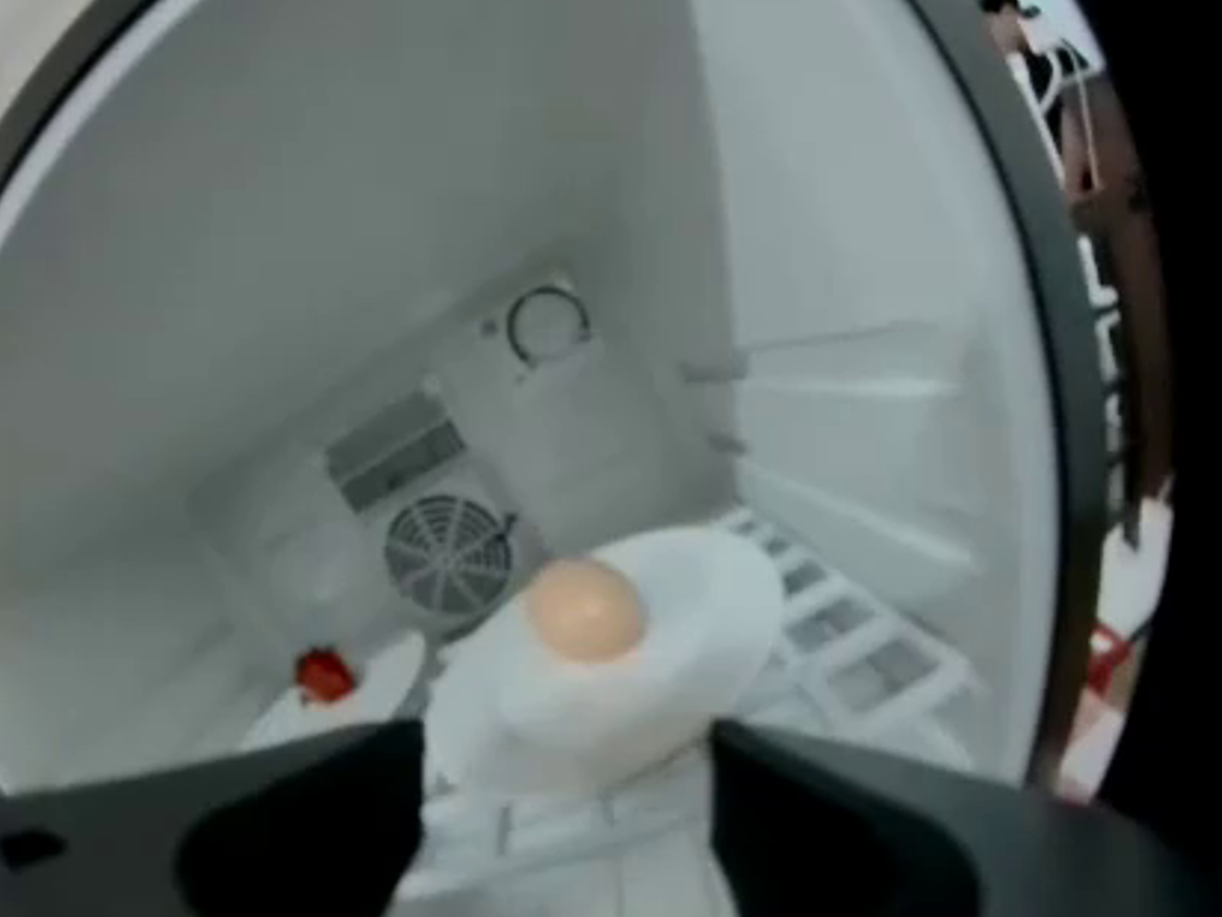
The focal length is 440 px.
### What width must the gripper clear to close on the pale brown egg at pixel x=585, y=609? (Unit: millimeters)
About 42 millimeters across.

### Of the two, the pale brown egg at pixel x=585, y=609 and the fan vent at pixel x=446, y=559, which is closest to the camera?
The pale brown egg is nearer the lens.

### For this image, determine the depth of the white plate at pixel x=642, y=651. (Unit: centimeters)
About 17.1 centimeters from the camera.

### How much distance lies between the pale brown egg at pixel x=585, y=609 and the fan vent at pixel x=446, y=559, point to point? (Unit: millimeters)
They're about 144 millimeters apart.

